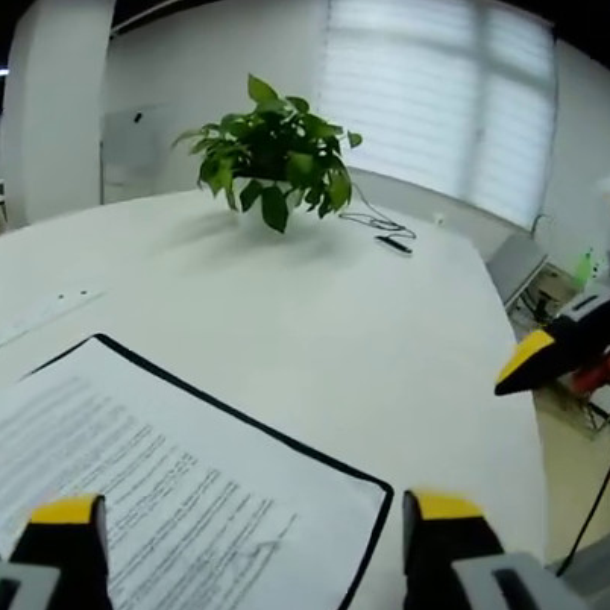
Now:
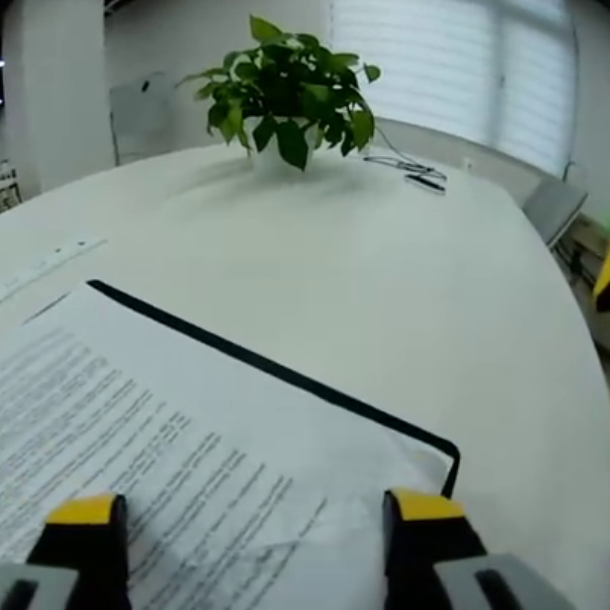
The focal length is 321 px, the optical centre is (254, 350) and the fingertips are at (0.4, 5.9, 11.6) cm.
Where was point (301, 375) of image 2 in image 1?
[275, 430]
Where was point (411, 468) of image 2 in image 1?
[357, 499]
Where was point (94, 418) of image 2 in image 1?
[120, 453]
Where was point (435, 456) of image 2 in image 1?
[376, 491]
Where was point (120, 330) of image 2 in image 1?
[130, 382]
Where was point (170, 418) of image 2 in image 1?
[182, 456]
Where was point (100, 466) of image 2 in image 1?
[128, 490]
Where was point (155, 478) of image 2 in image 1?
[172, 500]
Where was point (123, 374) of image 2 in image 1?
[139, 419]
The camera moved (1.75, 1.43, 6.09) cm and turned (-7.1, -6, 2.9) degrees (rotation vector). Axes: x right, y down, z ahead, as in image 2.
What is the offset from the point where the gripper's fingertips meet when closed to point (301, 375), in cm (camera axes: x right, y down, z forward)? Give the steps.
In image 1: (275, 430)
Lens distortion: small
With the camera's turn undone = (275, 430) rotated by (7.1, 6, -2.9) degrees = (311, 388)
Shift in y = 388 - 375 = 13 px
Pixels from centre = 388 - 350 = 38 px
Depth = (focal length * move down - pixels from centre * move ahead) / shift = (321 * 1.43 - 38 * 6.09) / 13 = (459.03 - 231.42) / 13 = 227.61 / 13 = 17.5 cm
Right of the camera = (x - centre x) * depth / focal length = (301 - 254) * 17.5 / 321 = 2.6 cm
Down from the camera = (y - centre y) * depth / focal length = (375 - 350) * 17.5 / 321 = 1.4 cm
Offset = (right, down, depth) - fingertips = (2.6, 1.4, 17.5) - (0.4, 5.9, 11.6) = (2.2, -4.5, 5.9) cm
Would closing now pinch that exact spot? no
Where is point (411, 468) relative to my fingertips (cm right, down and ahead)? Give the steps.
In image 1: (357, 499)
Lens distortion: too large to triangulate
Depth: about 12.5 cm
Right of the camera: about 7.1 cm
Down from the camera: about 5.3 cm
Offset = (right, down, depth) - fingertips = (7.1, 5.3, 12.5) - (0.4, 5.9, 11.6) = (6.7, -0.6, 0.9) cm
Would closing now pinch that exact spot? no
